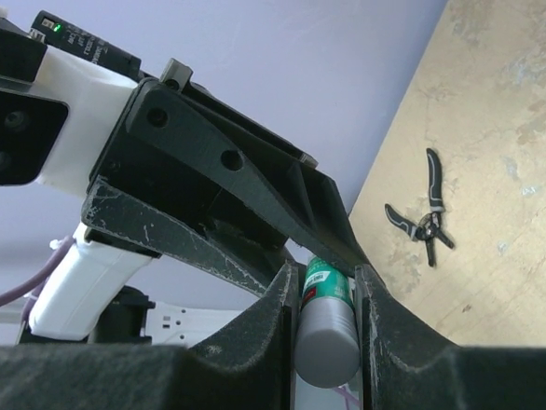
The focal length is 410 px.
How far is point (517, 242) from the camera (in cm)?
44.9
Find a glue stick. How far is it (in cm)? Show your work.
Position in the image: (326, 340)
Edges: (300, 322), (355, 322)
Size in the image = 355 - 300 = 55 px
Real size ~ 1.7 cm
Distance = focal length * real size / size in the image = 410 * 1.7 / 55 = 12.7 cm
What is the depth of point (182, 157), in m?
0.167
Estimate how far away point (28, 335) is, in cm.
39.3
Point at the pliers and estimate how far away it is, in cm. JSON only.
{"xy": [425, 230], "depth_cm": 58.1}
